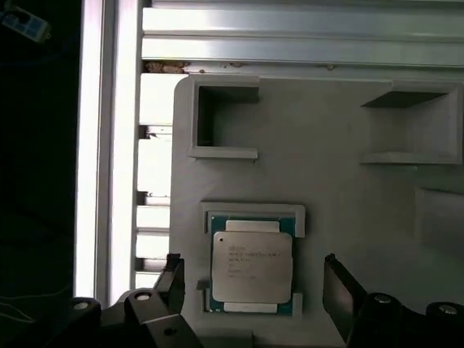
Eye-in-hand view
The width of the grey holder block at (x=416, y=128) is 4.7cm.
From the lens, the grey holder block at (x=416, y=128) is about 17.5cm away.
